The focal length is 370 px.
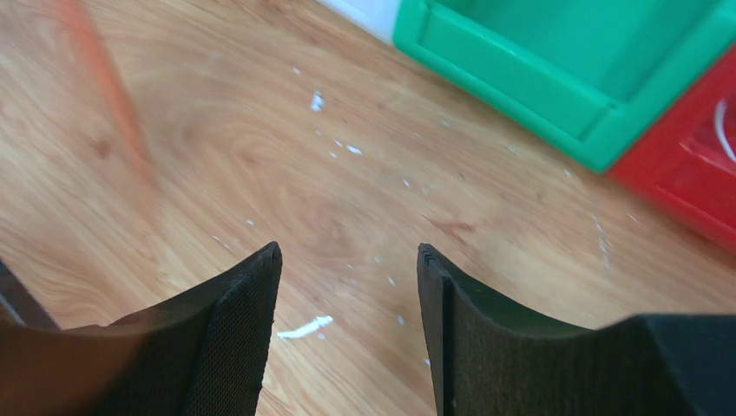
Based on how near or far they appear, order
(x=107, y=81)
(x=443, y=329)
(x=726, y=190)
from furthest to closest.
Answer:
(x=107, y=81) > (x=726, y=190) > (x=443, y=329)

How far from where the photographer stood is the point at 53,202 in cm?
28.1

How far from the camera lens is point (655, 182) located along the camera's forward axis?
0.146 meters

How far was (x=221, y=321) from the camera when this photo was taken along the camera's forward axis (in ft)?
0.279

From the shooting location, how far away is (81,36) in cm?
30.8

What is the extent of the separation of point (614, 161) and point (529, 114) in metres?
0.040

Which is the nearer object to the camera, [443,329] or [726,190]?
[443,329]

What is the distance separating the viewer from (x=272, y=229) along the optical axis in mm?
228

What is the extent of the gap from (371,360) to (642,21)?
8.95 inches

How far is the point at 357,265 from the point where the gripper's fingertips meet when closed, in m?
0.062

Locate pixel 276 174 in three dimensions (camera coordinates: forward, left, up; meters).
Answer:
(0.234, 0.055, 0.020)

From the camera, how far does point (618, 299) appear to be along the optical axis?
0.570 feet

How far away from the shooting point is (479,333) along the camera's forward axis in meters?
0.070

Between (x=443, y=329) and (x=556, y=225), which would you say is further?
(x=556, y=225)

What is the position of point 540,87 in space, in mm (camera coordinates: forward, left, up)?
(161, -76, 51)

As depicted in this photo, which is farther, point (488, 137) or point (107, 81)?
point (107, 81)

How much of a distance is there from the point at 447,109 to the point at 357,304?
12.1 cm

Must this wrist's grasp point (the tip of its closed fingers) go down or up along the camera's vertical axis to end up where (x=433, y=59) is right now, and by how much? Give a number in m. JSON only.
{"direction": "up", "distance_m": 0.092}

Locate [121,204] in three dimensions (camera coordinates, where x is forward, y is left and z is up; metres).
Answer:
(0.263, 0.173, 0.001)

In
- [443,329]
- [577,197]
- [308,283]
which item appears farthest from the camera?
[308,283]

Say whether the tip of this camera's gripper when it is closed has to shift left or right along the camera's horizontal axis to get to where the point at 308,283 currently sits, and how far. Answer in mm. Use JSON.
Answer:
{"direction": "left", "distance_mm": 26}

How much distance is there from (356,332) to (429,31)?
0.523 feet

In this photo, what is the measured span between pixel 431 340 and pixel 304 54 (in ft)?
0.663

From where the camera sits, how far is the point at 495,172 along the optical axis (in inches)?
7.86

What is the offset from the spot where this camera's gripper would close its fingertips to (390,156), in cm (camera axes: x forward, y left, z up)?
(6.7, -2.1, 4.8)

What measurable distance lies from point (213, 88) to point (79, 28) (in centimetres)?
15.8

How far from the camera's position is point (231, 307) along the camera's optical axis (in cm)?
9.1
